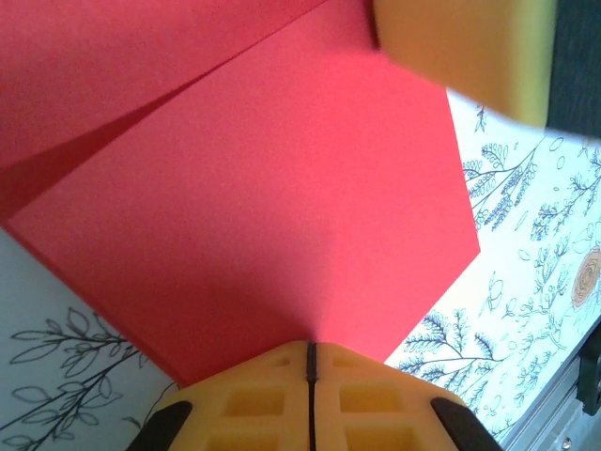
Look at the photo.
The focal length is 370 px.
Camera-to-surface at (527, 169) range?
I'd say 13.8 cm.
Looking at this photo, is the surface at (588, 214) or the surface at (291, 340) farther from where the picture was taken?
The surface at (588, 214) sits farther back.
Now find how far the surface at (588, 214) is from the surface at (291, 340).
Roughly 18.3 cm.
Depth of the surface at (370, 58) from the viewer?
That's 8.3 cm.
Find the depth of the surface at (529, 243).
Roughly 15.5 cm.
